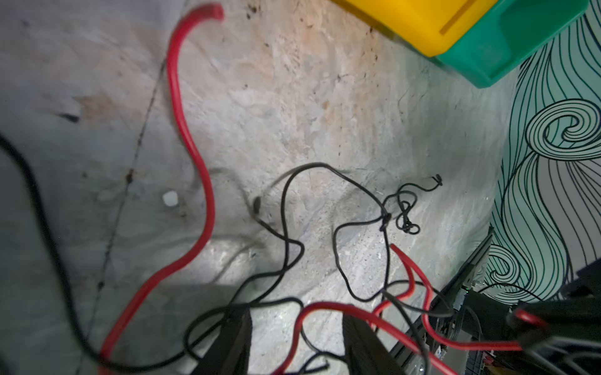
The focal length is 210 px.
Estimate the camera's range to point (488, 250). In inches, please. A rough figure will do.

22 in or so.

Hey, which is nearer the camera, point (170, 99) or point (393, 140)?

That would be point (170, 99).

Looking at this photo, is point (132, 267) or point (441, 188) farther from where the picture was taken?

Point (441, 188) is the farther one.

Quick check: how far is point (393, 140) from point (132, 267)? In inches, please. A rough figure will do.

I'd say 7 in.

